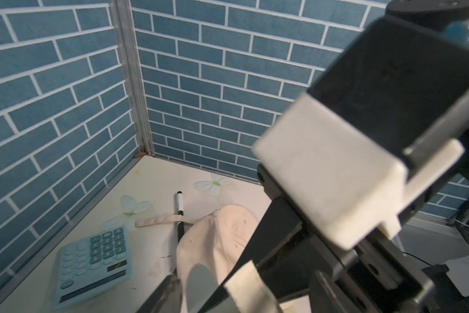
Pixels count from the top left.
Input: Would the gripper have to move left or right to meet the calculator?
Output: left
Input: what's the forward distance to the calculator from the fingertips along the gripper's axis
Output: 20.5 centimeters
